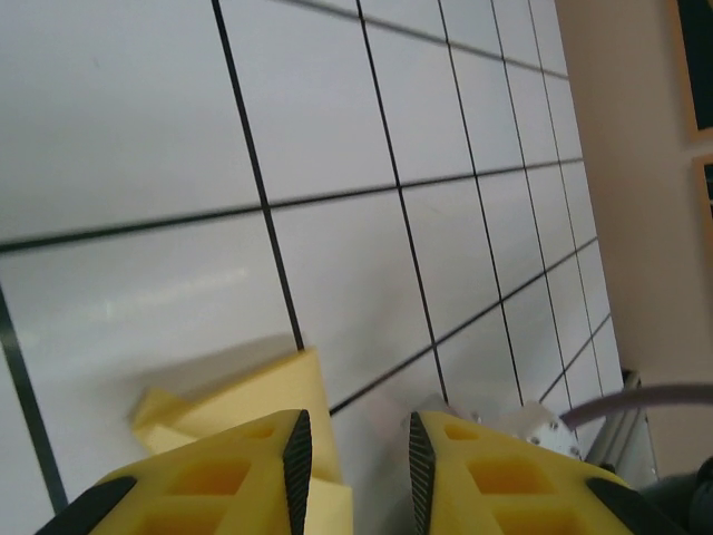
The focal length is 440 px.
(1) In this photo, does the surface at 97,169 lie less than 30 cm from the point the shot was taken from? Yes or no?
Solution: Yes.
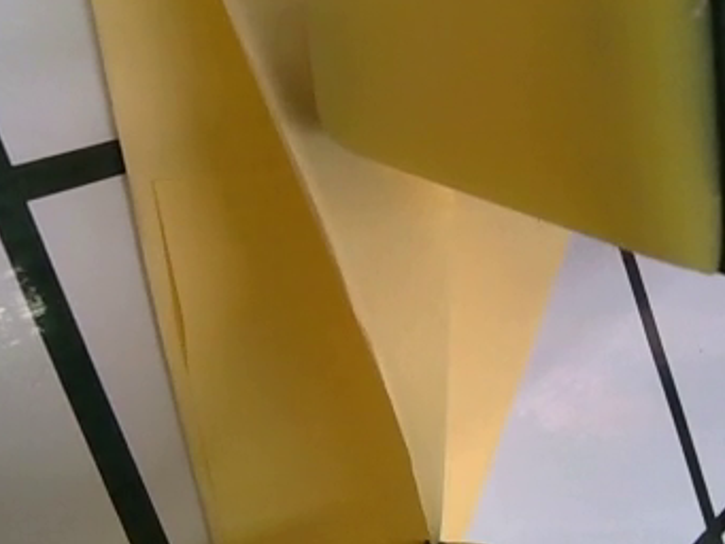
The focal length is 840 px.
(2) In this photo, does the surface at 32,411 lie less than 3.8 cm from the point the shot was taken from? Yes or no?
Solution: No.
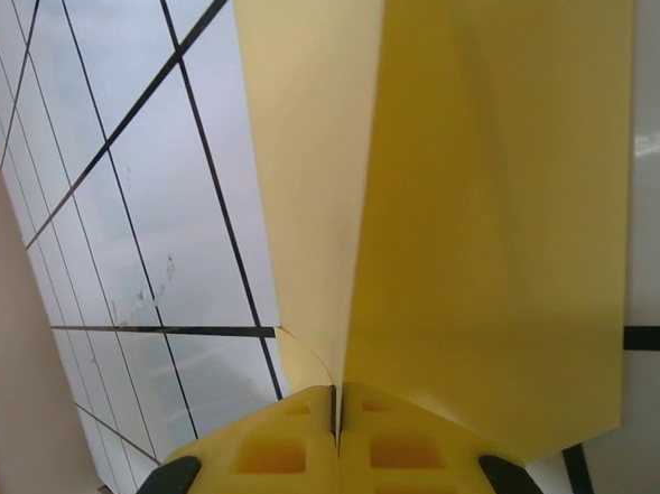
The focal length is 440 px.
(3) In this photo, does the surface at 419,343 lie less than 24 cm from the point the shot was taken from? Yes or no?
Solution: Yes.
